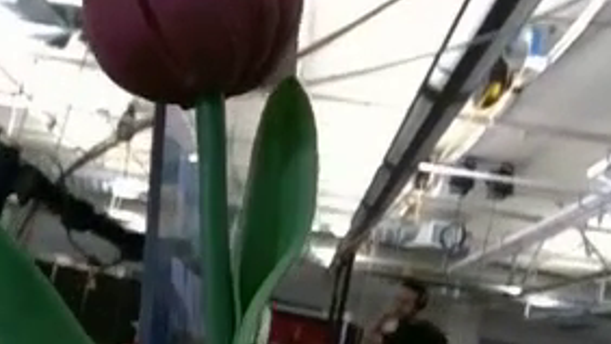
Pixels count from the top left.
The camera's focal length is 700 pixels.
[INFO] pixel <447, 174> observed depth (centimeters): 517.8
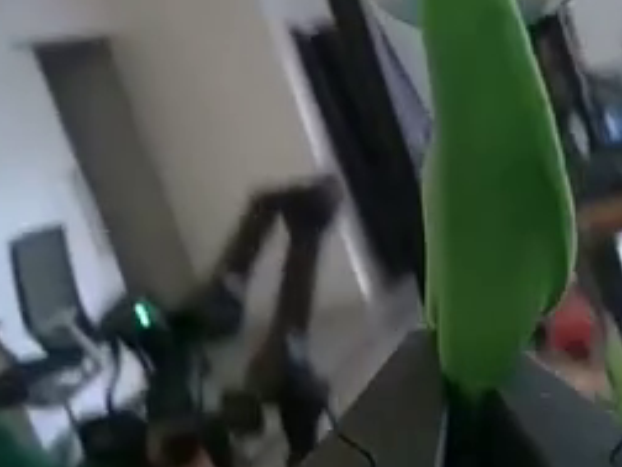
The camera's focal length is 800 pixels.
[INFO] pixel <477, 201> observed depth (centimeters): 8.7
